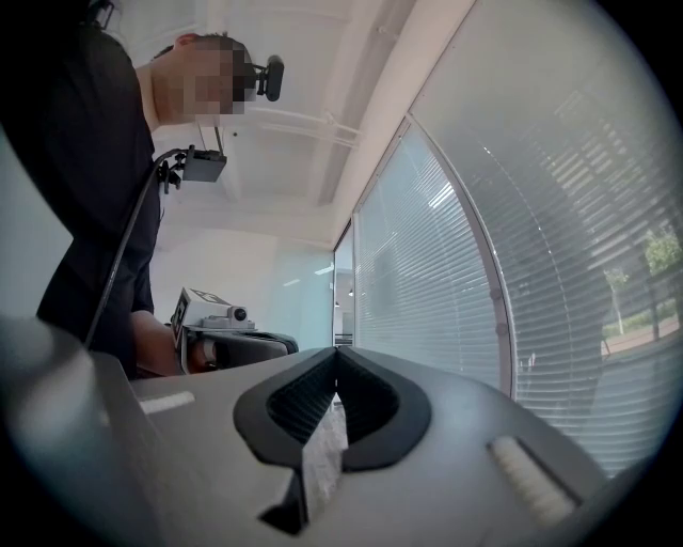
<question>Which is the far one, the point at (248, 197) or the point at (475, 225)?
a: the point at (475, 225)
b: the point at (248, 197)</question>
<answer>b</answer>
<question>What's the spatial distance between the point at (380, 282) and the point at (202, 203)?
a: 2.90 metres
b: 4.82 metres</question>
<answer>a</answer>
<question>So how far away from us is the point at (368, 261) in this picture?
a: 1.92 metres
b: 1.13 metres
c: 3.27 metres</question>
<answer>b</answer>
